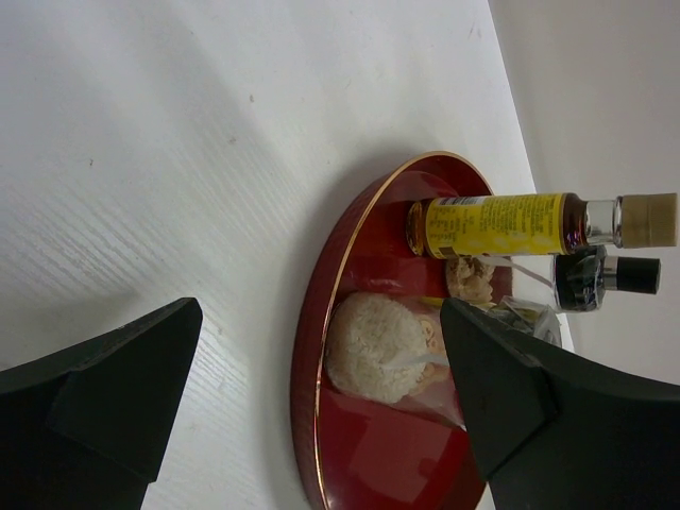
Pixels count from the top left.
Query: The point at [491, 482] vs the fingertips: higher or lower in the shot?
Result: lower
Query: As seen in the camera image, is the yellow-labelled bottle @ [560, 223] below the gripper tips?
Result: no
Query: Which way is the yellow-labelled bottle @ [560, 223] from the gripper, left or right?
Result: right
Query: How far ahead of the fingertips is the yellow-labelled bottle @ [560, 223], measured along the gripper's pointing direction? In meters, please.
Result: 0.082 m
